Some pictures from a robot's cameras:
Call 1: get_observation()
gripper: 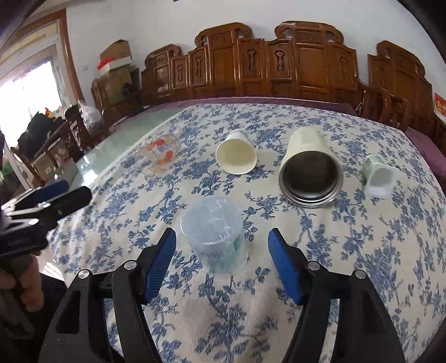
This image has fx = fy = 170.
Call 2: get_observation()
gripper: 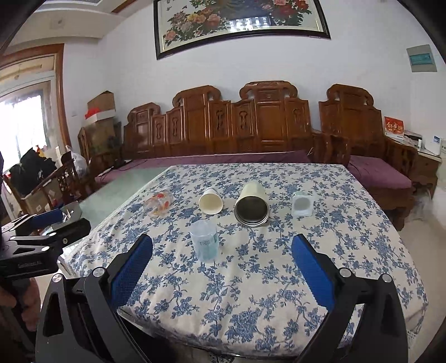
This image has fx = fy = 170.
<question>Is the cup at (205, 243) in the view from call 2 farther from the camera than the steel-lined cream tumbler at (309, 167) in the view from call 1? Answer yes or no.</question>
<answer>Yes</answer>
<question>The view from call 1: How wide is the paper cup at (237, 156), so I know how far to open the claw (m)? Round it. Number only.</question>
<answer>0.07</answer>
